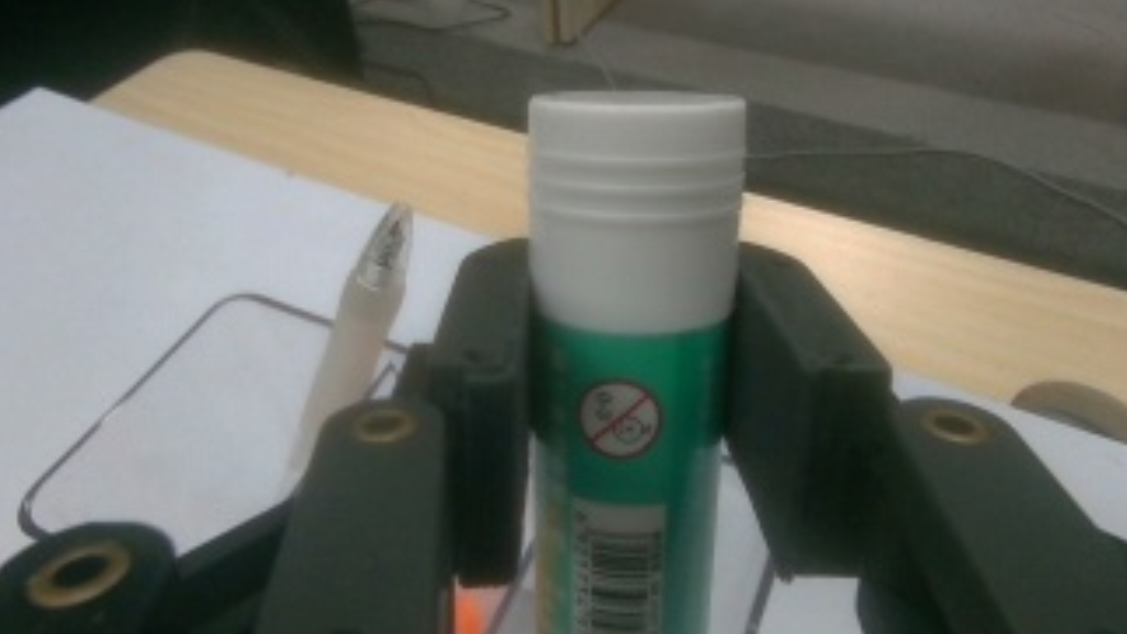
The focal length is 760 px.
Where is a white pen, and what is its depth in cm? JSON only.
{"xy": [351, 331], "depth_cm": 14.9}
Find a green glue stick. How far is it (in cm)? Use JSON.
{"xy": [631, 355], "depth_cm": 7.4}
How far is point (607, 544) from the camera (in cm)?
8.0
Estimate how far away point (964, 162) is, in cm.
141.0
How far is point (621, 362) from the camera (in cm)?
7.4
